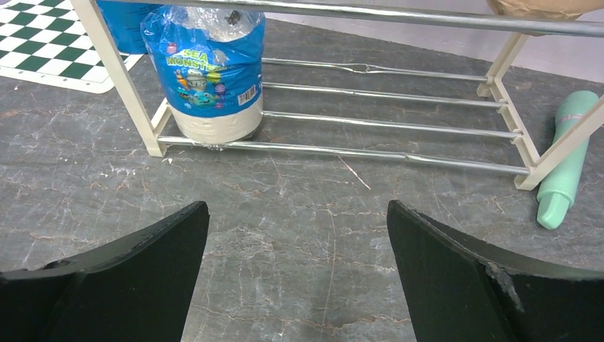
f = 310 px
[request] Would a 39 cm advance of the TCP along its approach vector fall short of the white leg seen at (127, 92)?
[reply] No.
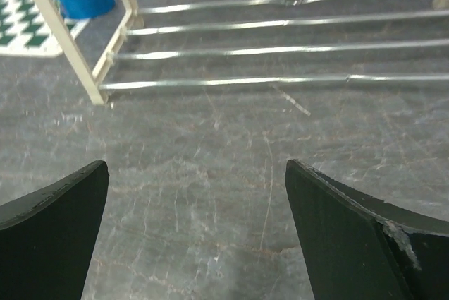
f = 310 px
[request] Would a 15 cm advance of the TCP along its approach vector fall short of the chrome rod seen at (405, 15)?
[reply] Yes.
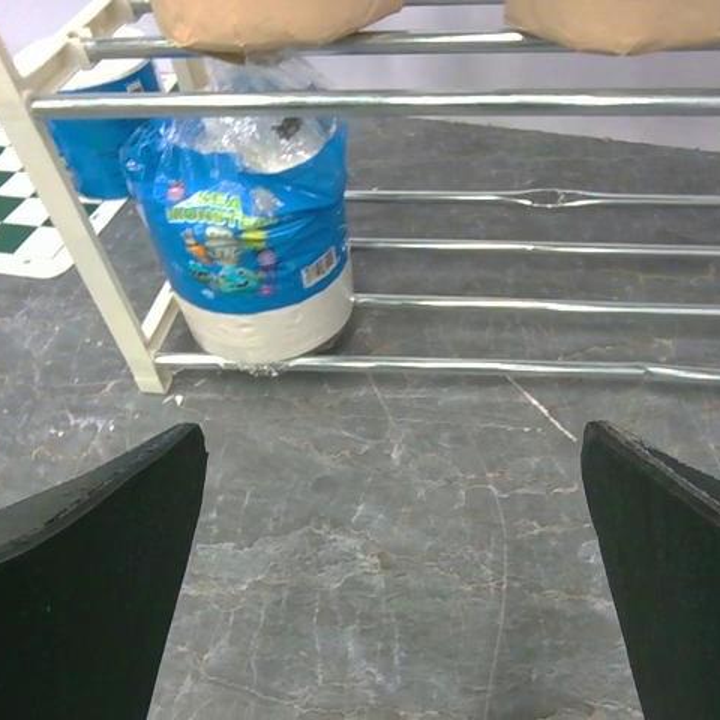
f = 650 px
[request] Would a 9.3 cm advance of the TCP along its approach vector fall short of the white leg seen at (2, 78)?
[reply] Yes.
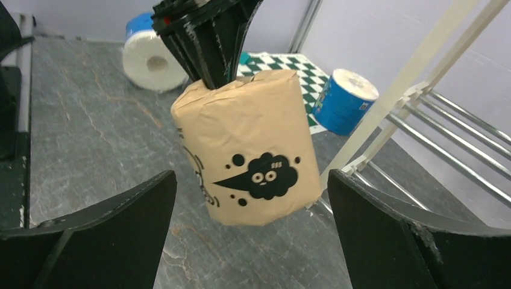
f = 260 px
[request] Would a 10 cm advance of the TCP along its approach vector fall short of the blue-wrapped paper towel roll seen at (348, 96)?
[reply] Yes.
